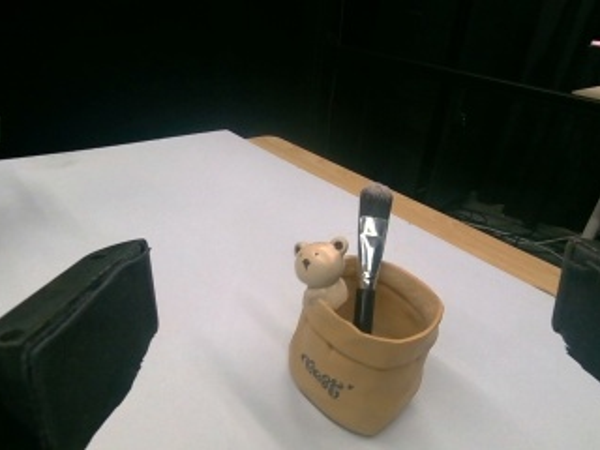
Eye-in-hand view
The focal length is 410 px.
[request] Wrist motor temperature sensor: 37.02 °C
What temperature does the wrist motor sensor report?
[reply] The wrist motor sensor reports 37.02 °C.
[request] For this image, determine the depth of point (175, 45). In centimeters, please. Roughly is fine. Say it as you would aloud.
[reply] One hundred six centimetres.
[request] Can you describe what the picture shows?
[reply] A tan pot shaped like a sack, with a small bear figure on its edge and a black-handled brush inside, sits on a white surface with a wooden edge behind it, while black gripper jaws show at both sides.
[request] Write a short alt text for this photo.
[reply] A brush standing in a tan sack-shaped pot with a little bear on its rim, seen between two dark gripper jaws.
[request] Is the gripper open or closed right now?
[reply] The gripper is open, with its two dark jaws wide apart.
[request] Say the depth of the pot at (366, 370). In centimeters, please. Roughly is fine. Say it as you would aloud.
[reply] Twenty-one centimetres.
